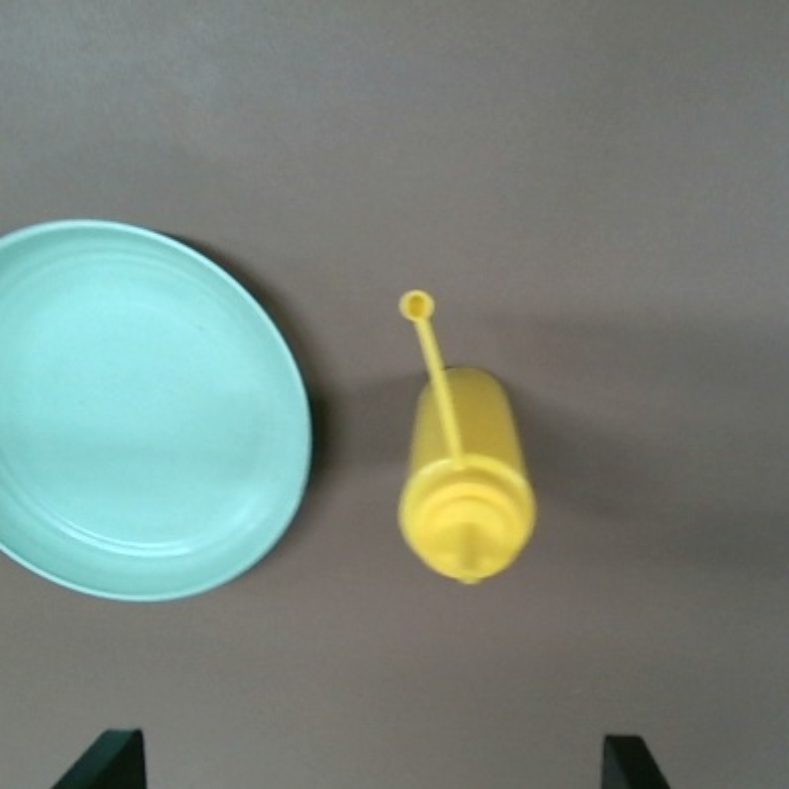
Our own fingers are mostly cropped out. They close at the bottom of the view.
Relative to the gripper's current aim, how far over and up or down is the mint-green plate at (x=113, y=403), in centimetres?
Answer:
15.5 to the left / 6.5 up
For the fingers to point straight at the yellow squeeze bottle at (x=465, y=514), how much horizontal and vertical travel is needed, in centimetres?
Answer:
2.3 to the right / 3.2 up
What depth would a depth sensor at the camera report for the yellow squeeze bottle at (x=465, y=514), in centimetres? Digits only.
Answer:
26.7
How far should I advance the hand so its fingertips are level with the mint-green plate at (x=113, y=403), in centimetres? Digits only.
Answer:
25.4
